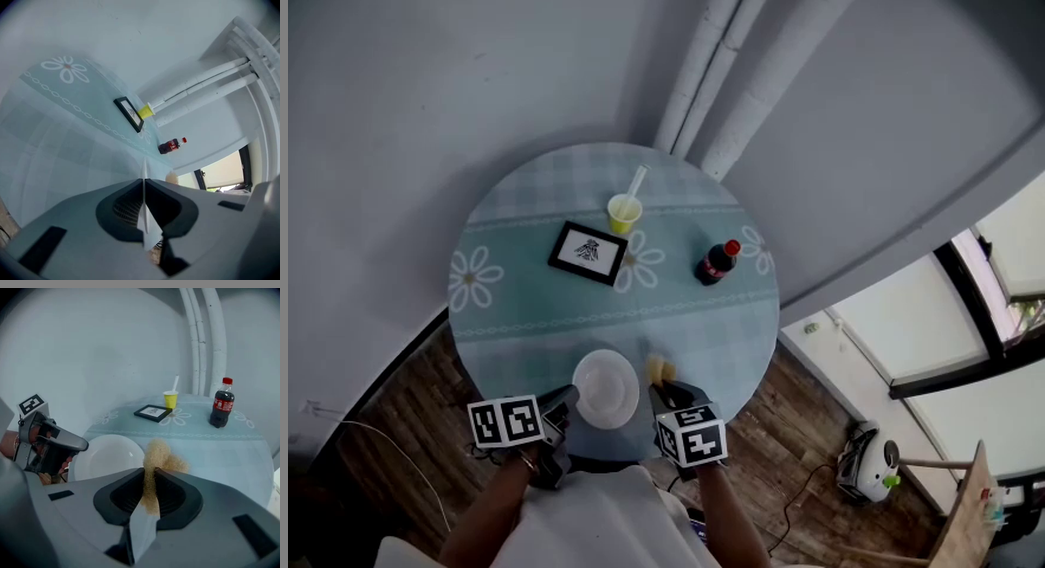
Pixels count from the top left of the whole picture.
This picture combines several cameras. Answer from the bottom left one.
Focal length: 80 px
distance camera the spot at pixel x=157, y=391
77.9 cm
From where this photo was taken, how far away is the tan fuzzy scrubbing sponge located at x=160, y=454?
11.0 cm
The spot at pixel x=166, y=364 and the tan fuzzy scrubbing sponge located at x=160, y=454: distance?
87.6 cm
